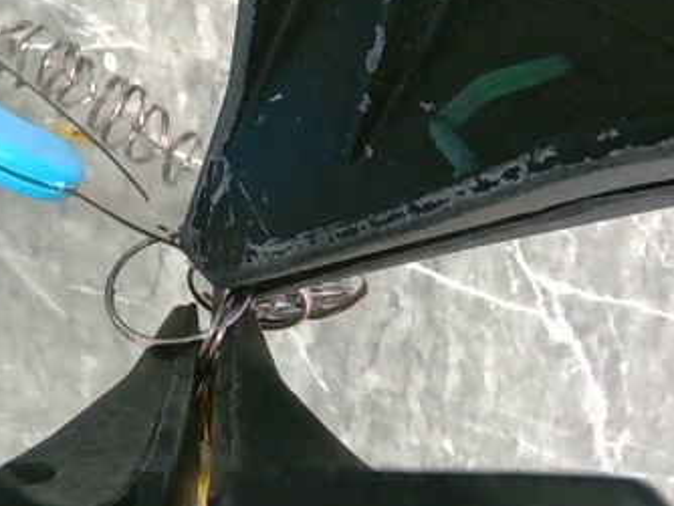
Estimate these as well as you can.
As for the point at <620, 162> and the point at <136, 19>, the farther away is the point at <136, 19>.
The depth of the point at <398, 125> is 9.4 cm.
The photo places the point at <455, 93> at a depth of 8.9 cm.
